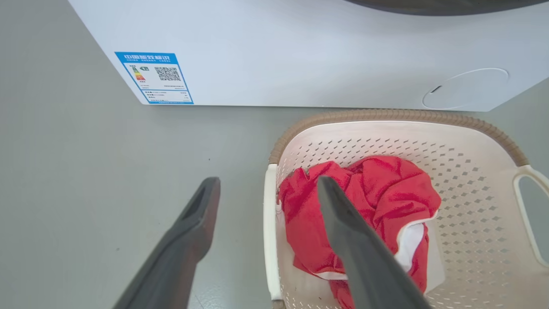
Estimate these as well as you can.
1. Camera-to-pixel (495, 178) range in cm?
28.4
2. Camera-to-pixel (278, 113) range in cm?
40.8
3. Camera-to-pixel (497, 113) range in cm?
44.4
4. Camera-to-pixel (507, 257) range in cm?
27.1
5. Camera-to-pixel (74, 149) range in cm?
36.9
